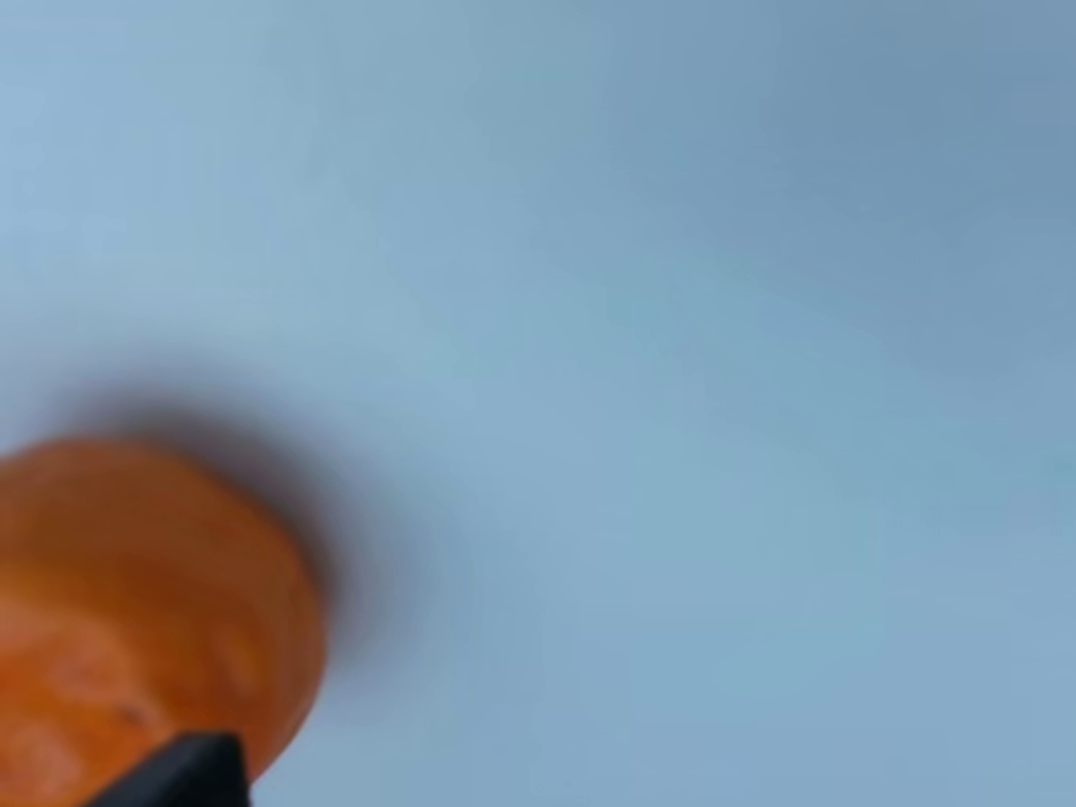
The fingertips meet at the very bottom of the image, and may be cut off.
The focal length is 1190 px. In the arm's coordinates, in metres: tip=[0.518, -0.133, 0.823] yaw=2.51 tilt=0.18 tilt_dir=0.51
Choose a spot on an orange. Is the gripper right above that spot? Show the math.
Orange: at (164, 612)
Where the gripper would land: (697, 331)
Error right in the picture ≈ -0.086 m
Error up in the picture ≈ -0.033 m
Picture right, in the arm's axes = (cos(yaw), sin(yaw)) = (cos(2.51), sin(2.51)) = (-0.807, 0.590)
Picture up, in the arm's axes = (-sin(yaw), cos(yaw)) = (-0.590, -0.807)
Move = error right · picture right + error up · picture up = -0.086 · (-0.807, 0.590) + (-0.033) · (-0.590, -0.807) = (0.089, -0.024) m
Target = tip + move = (0.518, -0.133) + (0.089, -0.024) = (0.607, -0.157) m
Length of the move = √(0.089² + (-0.024)²) = 0.092 m
Lined up (within 0.02 m)? 0.092 ≥ 0.02, so no
